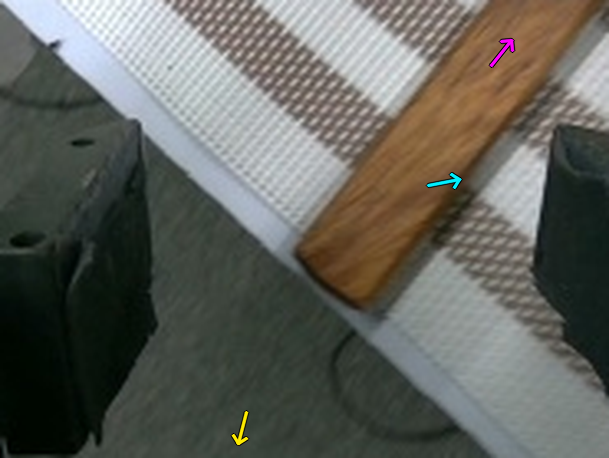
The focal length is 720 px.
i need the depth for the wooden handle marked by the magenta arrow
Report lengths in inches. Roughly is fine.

About 4 inches.

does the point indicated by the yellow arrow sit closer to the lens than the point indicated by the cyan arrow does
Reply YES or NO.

NO

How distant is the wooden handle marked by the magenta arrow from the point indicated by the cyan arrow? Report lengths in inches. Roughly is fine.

Best guess: 1 inch.

